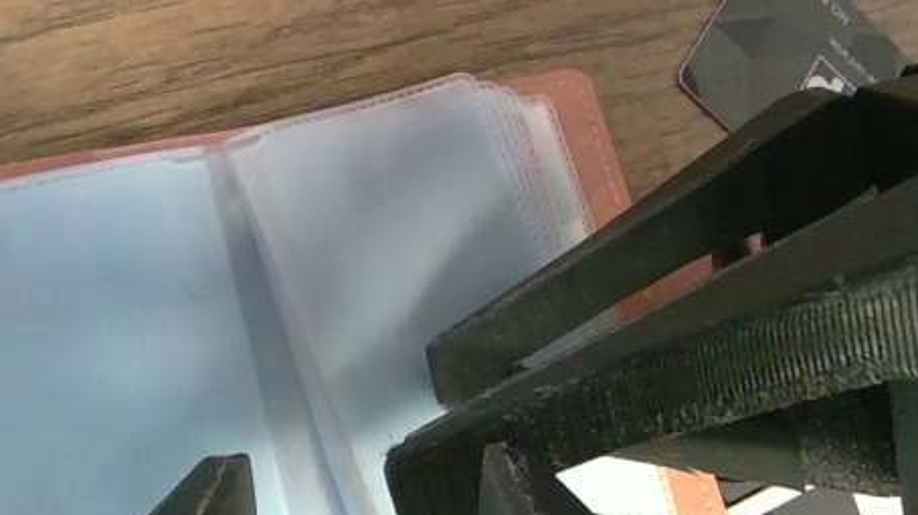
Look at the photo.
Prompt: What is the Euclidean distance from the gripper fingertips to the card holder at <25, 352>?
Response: The card holder at <25, 352> is located 6.3 cm from the end effector's fingertips.

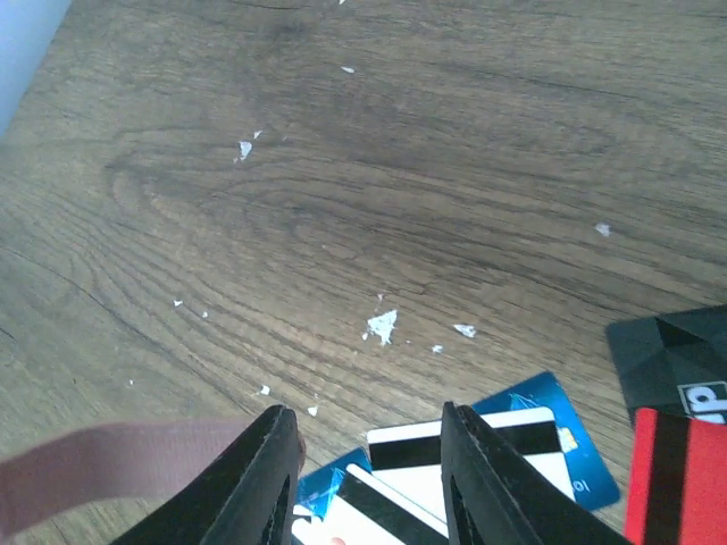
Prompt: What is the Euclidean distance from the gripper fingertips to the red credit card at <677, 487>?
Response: The red credit card at <677, 487> is located 13.8 cm from the end effector's fingertips.

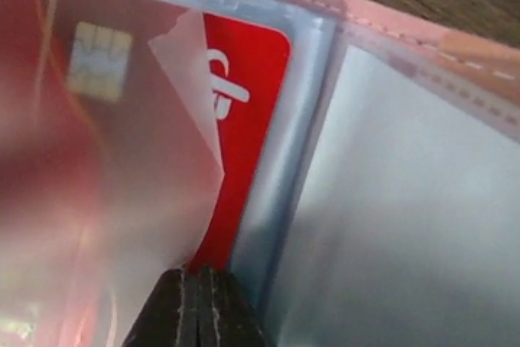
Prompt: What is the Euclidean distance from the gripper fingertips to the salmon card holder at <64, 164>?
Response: The salmon card holder at <64, 164> is located 3.3 cm from the end effector's fingertips.

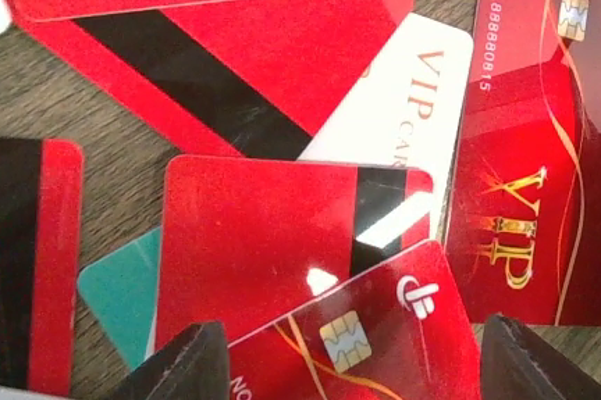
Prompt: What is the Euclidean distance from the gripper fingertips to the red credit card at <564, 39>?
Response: The red credit card at <564, 39> is located 8.7 cm from the end effector's fingertips.

